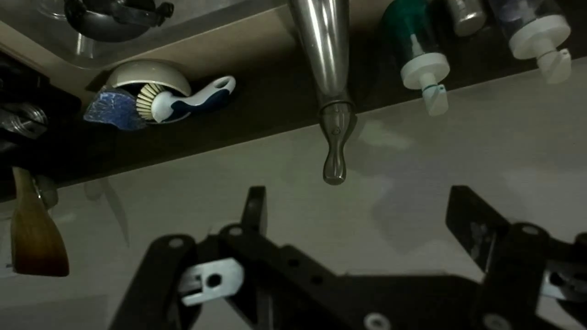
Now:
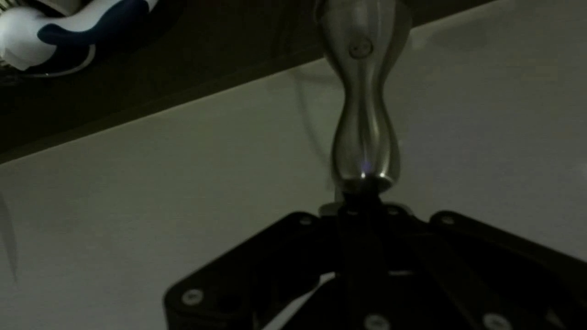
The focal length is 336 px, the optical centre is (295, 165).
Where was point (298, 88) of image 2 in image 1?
[305, 139]
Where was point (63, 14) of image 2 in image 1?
[185, 96]
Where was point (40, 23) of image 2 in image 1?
[173, 99]
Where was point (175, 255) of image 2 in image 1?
hidden
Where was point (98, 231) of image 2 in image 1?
[183, 215]
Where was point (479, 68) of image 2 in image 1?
[398, 135]
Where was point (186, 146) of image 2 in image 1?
[239, 168]
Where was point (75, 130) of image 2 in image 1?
[170, 155]
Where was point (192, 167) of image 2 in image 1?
[243, 180]
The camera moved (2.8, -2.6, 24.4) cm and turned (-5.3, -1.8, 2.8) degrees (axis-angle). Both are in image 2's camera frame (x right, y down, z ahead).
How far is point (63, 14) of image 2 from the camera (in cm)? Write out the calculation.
Same point in image 1: (185, 96)
Lens distortion: small
With the camera's turn undone = (185, 96) rotated by (5.3, 1.8, -2.8) degrees = (190, 69)
Shift in x = 190 - 63 = 127 px
Pixels from centre = 190 - 295 = -105 px
Depth = (focal length * move right - pixels from centre * move ahead) / shift = (336 * 2.8 - (-105) * 24.4) / 127 = (940.8 - (-2562)) / 127 = 3502.8 / 127 = 27.6 cm
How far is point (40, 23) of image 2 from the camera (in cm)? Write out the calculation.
Same point in image 1: (173, 99)
Lens distortion: small
With the camera's turn undone = (173, 99) rotated by (5.3, 1.8, -2.8) degrees = (178, 73)
Shift in x = 178 - 40 = 138 px
Pixels from centre = 178 - 295 = -117 px
Depth = (focal length * move right - pixels from centre * move ahead) / shift = (336 * 2.8 - (-117) * 24.4) / 138 = (940.8 - (-2854.8)) / 138 = 3795.6 / 138 = 27.5 cm
